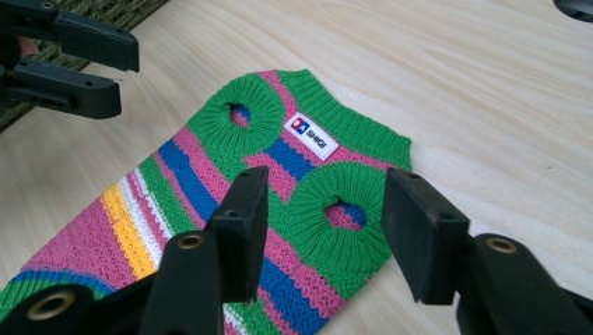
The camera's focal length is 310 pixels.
Prompt: Give me the depth of the point at 498,73. Report lengths in mm.
Response: 191 millimeters

Prompt: When you look at this photo, can you tell me which of the two, the point at 295,270 or the point at 358,99, is positioned farther away from the camera that took it?
Response: the point at 358,99

Prompt: Depth estimate for the sweater at 280,158, please. Report lengths in mm.
Response: 193 millimeters

Prompt: Does the camera see the point at 541,85 from a shorter distance than the point at 329,286? Write 1 for yes and 0 for no.
Response: 0

Prompt: the depth at the point at 262,291, in mm?
Response: 159 millimeters

Prompt: Give me the direct distance from the sweater at 280,158 to the point at 329,286. Report lengths in mm.
Response: 82 millimeters

